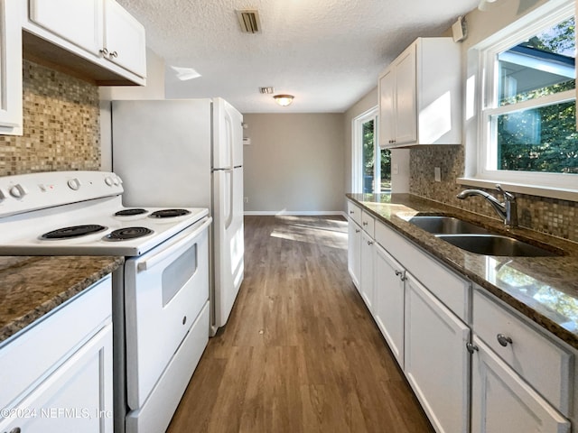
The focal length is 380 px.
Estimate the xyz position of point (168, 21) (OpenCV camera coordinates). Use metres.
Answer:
(-0.89, -1.44, 2.80)

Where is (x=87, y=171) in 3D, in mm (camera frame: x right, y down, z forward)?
(-1108, -245, 2086)

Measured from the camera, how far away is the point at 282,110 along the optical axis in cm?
779

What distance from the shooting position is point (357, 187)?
7.37m

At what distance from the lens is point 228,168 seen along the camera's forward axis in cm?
263

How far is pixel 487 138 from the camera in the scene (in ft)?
8.35

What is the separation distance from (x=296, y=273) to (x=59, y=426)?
10.4ft

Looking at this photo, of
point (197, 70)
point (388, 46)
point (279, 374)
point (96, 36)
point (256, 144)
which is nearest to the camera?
point (96, 36)

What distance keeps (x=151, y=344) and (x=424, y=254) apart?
3.79 ft

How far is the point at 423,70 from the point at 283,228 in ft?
14.5

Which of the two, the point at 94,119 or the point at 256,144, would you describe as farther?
the point at 256,144

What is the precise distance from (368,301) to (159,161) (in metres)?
1.75

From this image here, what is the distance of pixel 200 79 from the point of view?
4.73 m

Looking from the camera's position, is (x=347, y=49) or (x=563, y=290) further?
(x=347, y=49)

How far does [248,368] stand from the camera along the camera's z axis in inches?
85.9

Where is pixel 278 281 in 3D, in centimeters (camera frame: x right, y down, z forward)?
(-10, 65, 375)

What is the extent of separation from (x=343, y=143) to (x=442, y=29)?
5300 mm

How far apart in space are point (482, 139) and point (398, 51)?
151 centimetres

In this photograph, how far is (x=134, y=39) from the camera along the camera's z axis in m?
2.11

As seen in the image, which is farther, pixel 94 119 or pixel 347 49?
pixel 347 49

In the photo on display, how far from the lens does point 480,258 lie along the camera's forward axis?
129 centimetres

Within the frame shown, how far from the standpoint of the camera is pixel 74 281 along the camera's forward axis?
3.25 ft

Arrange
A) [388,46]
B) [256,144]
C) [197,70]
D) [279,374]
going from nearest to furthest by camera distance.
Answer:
1. [279,374]
2. [388,46]
3. [197,70]
4. [256,144]
